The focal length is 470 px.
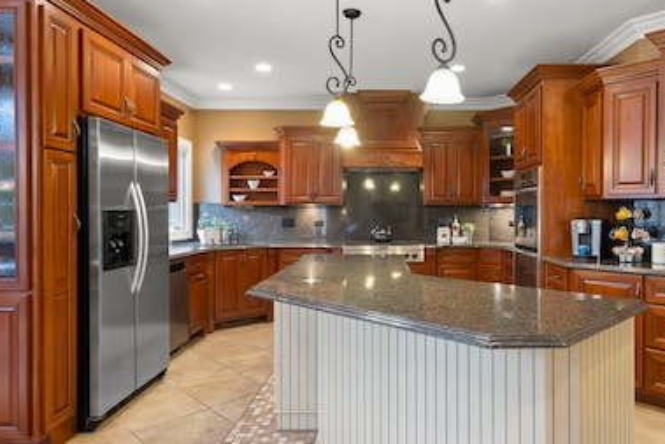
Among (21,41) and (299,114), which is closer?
(21,41)

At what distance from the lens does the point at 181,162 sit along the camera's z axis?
19.3 feet

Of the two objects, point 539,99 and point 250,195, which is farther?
point 250,195

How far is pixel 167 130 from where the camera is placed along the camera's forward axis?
16.6ft

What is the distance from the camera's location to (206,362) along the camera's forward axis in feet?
13.6

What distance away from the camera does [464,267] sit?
5379 millimetres

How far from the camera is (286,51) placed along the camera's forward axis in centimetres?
430

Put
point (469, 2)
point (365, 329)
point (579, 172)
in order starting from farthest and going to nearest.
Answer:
point (579, 172) > point (469, 2) > point (365, 329)

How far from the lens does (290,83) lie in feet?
17.6

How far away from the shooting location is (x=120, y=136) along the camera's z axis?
10.1 feet

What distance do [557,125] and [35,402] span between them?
399 cm

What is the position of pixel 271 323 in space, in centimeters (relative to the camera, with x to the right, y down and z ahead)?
(-66, 115, 544)

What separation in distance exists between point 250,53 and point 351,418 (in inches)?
134

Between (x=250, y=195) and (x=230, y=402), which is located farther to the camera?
(x=250, y=195)

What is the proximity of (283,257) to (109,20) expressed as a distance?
3045mm

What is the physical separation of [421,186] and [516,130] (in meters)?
1.67

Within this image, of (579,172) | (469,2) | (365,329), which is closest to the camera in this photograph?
(365,329)

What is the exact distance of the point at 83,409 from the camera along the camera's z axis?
9.63 ft

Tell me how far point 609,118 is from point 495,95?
7.91 ft

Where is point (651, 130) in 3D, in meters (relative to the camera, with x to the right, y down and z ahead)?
(2.27, -0.65, 3.08)

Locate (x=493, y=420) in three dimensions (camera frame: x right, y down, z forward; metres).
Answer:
(0.56, 0.68, 1.57)

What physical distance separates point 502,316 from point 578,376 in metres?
0.30

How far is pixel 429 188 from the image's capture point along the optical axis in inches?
223
